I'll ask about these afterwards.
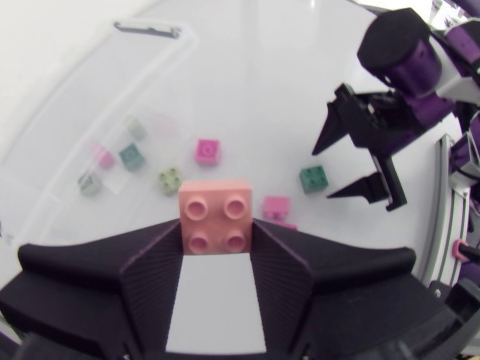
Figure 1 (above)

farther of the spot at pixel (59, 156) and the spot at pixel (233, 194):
the spot at pixel (59, 156)
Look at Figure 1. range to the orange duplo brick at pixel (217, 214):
9.1 cm
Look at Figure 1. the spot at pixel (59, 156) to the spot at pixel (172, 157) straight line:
25.0 cm
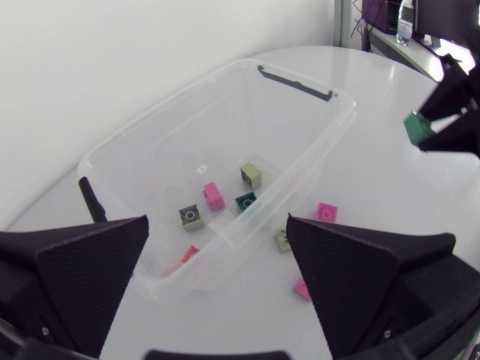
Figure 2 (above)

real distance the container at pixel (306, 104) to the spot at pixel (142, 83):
42.2 cm
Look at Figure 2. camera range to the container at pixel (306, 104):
28.8 cm
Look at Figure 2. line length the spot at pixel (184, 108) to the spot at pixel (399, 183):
39.2 cm
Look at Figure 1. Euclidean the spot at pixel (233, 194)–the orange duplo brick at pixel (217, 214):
1.0 cm
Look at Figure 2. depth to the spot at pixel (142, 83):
49.8 cm
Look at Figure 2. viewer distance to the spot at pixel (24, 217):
37.5 cm
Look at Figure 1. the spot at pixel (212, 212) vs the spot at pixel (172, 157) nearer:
the spot at pixel (212, 212)
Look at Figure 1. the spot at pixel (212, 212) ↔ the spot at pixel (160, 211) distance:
23.6 cm
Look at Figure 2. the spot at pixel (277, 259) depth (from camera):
30.5 cm
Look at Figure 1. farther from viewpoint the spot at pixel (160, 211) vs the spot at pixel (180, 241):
the spot at pixel (160, 211)
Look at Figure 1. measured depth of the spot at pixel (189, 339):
23.8 cm
